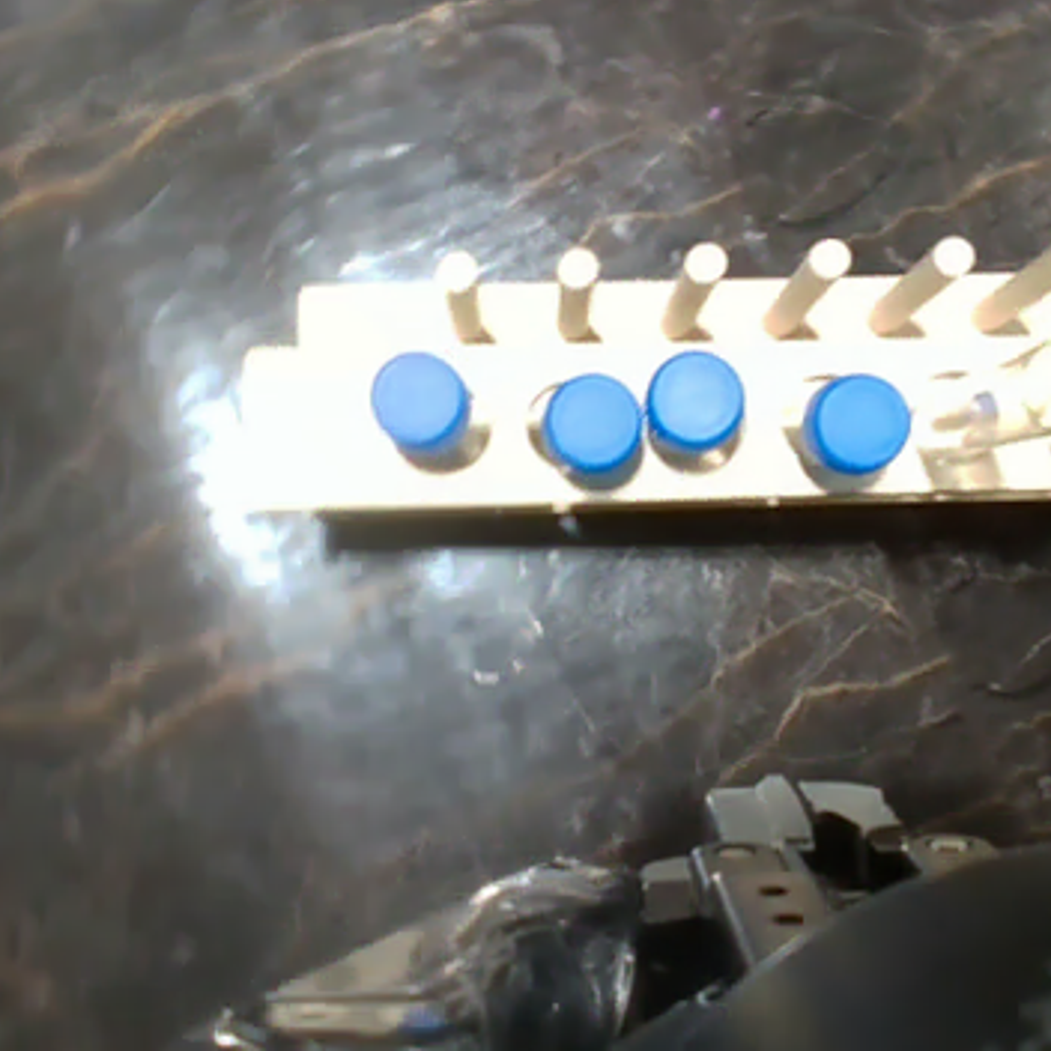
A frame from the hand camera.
[request] Tell me the width of the blue cap at (855, 410) in the real world. Answer in cm.
[reply] ~2.1 cm
[request] At what distance from the camera does the blue cap at (855, 410) appear in cm?
[reply] ~27.6 cm
